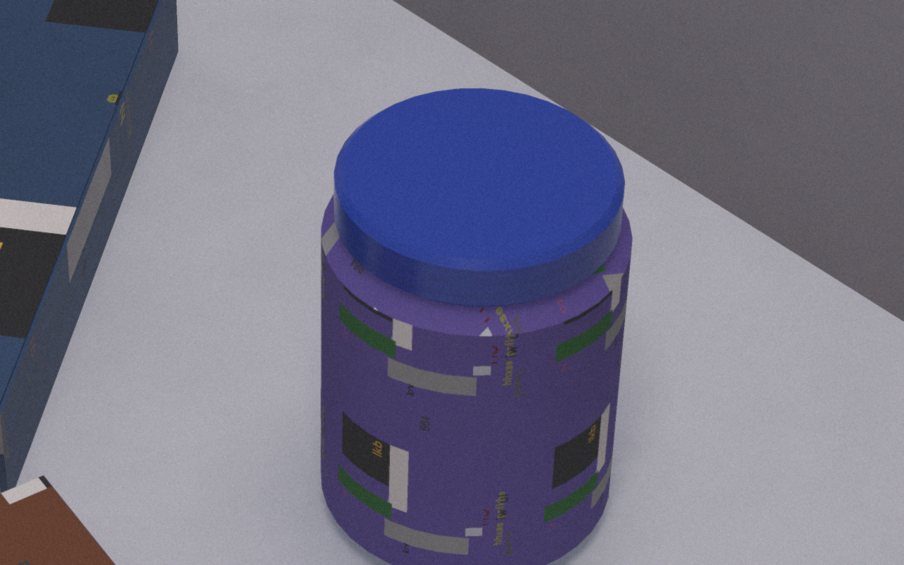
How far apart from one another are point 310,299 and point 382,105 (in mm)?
97

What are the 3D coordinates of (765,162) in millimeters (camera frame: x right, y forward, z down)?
(123, 1122, -47)

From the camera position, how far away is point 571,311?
699 mm

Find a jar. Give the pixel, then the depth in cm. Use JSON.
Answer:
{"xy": [472, 329], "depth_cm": 69.3}

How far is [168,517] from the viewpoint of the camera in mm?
771

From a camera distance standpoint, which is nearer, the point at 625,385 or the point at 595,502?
the point at 595,502

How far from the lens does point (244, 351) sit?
82.2cm

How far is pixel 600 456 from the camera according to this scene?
74.7 cm

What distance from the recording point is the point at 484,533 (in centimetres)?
73.7

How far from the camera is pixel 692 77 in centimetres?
113.1

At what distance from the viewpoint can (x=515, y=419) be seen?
0.713 metres

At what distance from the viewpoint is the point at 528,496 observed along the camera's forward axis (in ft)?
2.404

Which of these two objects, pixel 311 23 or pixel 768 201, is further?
pixel 768 201

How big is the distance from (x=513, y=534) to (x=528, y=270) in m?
0.087

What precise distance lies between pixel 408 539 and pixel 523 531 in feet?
0.098

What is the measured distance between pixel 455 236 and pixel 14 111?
0.209 meters

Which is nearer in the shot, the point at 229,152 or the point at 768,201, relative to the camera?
the point at 229,152

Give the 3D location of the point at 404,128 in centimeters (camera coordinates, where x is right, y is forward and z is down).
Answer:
(-1.2, 72.2, -3.9)
